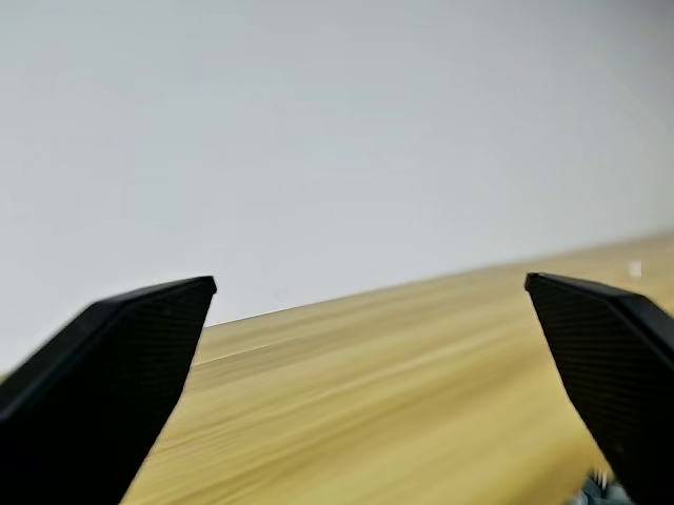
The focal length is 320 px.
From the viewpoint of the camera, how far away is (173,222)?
0.56 metres

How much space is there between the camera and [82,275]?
51.3 cm

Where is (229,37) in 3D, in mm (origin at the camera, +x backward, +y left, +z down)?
(-555, 198, -409)

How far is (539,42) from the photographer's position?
2.781 ft

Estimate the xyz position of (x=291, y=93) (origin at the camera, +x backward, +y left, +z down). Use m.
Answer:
(-0.618, 0.101, -0.347)

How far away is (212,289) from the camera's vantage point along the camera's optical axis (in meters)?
0.09

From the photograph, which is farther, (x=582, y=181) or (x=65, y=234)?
(x=582, y=181)

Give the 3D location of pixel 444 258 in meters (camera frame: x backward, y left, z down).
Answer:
(-0.847, -0.271, -0.037)

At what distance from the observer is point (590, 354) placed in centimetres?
6.8

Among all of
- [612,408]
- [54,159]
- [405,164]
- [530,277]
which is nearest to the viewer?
[612,408]

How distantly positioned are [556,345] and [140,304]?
0.10 m

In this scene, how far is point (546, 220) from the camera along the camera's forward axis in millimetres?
958

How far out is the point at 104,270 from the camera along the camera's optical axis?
1.726ft

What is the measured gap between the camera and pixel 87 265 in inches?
20.25

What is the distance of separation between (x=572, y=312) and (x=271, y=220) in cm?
61.5

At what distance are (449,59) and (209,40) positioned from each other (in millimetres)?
530

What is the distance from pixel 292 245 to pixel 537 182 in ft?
2.43

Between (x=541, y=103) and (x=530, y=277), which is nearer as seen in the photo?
(x=530, y=277)

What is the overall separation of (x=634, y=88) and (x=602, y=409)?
1.42 m

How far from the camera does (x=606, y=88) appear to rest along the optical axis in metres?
0.96

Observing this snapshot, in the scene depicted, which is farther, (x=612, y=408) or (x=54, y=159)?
(x=54, y=159)

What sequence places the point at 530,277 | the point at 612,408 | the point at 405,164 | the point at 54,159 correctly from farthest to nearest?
1. the point at 405,164
2. the point at 54,159
3. the point at 530,277
4. the point at 612,408

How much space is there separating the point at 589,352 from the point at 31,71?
0.69 meters
